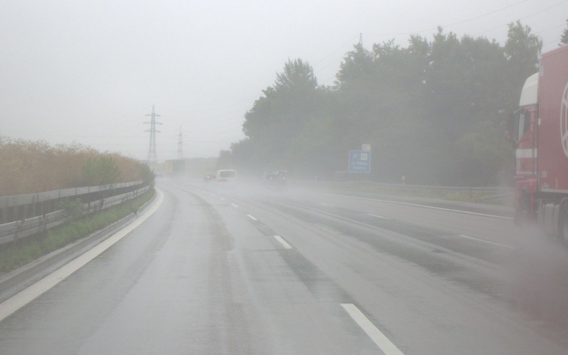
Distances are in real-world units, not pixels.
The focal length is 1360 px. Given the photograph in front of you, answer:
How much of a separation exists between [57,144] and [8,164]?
10950 millimetres

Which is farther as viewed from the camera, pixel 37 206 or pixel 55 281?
pixel 37 206

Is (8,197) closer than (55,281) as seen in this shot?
No

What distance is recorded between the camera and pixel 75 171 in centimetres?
3720

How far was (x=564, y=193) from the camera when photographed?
94.3ft

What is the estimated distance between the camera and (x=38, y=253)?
77.3 ft

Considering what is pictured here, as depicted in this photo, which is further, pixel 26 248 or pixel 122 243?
pixel 122 243

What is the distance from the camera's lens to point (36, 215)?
21.3 meters

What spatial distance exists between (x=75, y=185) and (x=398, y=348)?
23107 millimetres

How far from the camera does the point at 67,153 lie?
36.5 metres

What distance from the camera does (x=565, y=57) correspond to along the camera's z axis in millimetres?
27841

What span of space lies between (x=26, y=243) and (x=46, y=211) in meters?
4.02

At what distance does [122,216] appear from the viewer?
38702 mm

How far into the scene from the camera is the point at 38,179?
27657 millimetres

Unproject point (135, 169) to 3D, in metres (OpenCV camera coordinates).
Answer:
(-5.07, -0.27, 46.40)

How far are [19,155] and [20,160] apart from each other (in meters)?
1.22

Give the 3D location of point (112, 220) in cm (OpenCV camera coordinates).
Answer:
(-440, 111, 3493)

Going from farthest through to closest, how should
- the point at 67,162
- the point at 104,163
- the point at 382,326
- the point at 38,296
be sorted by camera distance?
the point at 104,163
the point at 67,162
the point at 38,296
the point at 382,326

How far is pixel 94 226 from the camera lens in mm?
30697

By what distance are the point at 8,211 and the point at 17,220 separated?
1.73 ft

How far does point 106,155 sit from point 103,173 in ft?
2.83

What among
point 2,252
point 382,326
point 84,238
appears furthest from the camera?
point 84,238

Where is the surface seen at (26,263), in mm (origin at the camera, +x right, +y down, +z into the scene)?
(-3999, 1324, 21059)
